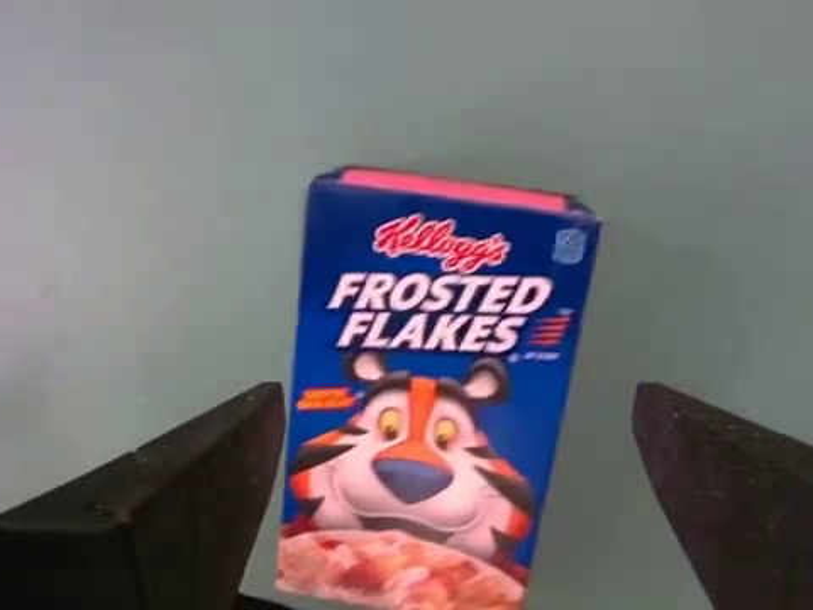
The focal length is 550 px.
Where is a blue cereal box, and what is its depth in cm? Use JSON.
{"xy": [446, 263], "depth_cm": 12.9}
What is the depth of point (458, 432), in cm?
13.9
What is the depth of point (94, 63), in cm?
17.4
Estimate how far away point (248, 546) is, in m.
0.090
